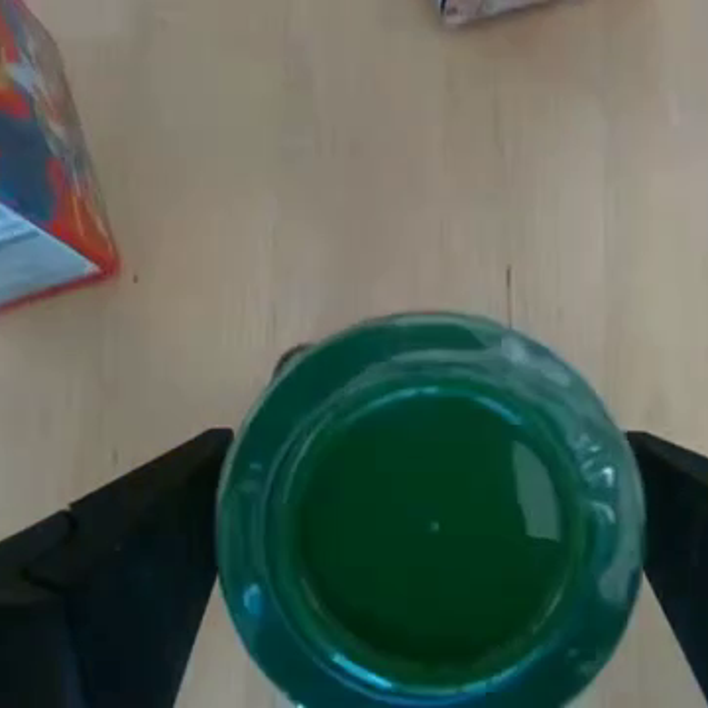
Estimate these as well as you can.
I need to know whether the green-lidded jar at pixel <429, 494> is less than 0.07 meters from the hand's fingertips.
Yes.
